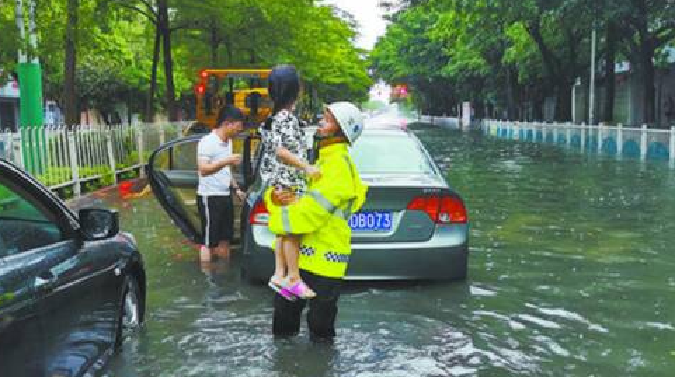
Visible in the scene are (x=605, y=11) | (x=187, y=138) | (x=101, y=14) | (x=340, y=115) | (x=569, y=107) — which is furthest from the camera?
(x=569, y=107)

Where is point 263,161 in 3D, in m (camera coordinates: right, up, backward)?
(-0.55, 0.20, -6.06)

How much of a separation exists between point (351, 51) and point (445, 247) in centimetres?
4860

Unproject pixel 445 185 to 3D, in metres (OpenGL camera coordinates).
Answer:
(0.87, 0.02, -6.63)

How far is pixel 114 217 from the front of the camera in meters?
4.30

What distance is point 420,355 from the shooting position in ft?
16.9

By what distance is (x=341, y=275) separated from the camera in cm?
491

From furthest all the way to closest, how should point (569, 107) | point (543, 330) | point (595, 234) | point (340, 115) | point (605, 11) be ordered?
point (569, 107) > point (605, 11) > point (595, 234) > point (543, 330) > point (340, 115)

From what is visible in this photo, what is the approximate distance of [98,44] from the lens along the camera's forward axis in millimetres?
18397

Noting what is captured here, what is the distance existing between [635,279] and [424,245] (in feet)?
6.95

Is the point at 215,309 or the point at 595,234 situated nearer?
the point at 215,309

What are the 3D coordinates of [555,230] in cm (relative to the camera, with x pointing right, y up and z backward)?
(269, -52, -1020)

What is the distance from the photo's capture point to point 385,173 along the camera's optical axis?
6.85m

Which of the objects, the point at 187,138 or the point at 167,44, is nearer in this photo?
the point at 187,138

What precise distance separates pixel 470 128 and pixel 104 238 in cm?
6232

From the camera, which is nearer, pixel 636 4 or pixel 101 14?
pixel 101 14

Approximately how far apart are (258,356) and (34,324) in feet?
6.42

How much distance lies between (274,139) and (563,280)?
3.22 meters

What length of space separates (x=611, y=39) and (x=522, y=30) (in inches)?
303

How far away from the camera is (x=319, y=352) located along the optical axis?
204 inches

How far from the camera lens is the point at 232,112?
755 cm

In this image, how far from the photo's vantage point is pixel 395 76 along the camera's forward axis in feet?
251

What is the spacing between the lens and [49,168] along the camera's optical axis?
44.4ft
